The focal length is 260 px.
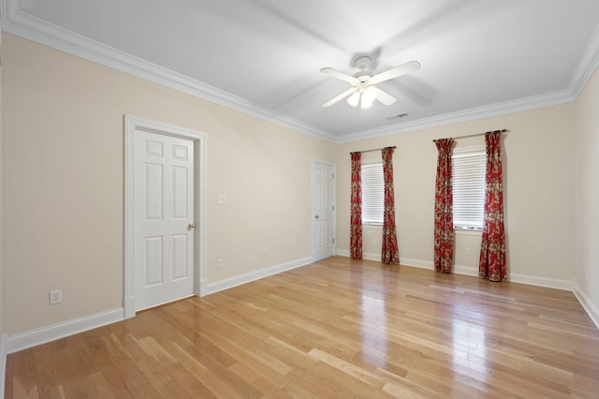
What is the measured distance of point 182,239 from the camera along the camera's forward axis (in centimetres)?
342

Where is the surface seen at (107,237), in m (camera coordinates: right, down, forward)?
(-2.00, 0.39, 2.69)

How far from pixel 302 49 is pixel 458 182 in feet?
12.0

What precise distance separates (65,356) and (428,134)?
18.9 feet

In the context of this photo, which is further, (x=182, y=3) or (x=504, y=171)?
(x=504, y=171)

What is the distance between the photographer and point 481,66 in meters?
3.00

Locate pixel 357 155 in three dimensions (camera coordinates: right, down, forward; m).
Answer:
(1.30, -0.99, 5.74)

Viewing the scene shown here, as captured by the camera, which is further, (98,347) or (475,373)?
(98,347)

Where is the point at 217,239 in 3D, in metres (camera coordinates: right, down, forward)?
(-1.18, 0.57, 3.72)

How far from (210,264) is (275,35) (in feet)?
9.54

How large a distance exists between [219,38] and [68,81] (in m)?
1.49

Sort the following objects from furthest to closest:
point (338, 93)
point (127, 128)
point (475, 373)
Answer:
point (338, 93)
point (127, 128)
point (475, 373)

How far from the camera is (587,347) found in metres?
2.25

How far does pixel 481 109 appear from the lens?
4.28 meters

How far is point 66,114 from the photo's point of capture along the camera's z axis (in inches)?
96.7

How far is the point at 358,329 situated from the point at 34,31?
158 inches

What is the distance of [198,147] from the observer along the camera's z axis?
350 cm

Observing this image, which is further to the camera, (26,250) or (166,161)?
(166,161)

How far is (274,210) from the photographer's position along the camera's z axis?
465 cm

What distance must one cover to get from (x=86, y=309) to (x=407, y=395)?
294cm

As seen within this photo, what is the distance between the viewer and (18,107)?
7.29 feet

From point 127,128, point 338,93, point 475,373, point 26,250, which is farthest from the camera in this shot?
point 338,93

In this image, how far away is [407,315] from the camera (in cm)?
289
